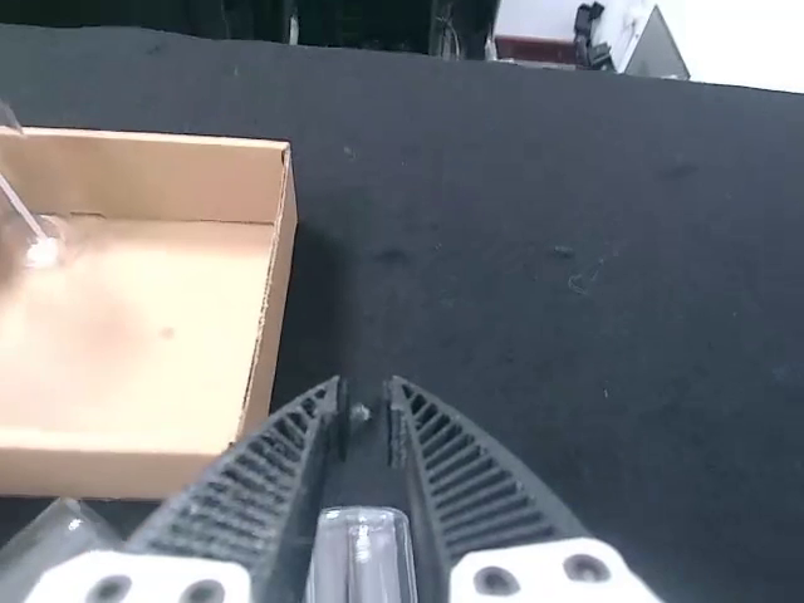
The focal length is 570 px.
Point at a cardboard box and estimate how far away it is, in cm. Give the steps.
Position in the image: (138, 346)
Opposite edges: (139, 496), (149, 135)
Apparent span = sqrt((149 - 139)**2 + (496 - 135)**2) = 361 px
Actual span ~ 15.6 cm
Depth = focal length * actual span / apparent span = 570 * 15.6 / 361 = 24.6 cm
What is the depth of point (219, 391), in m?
0.236
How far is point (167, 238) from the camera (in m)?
0.279
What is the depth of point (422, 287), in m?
0.269
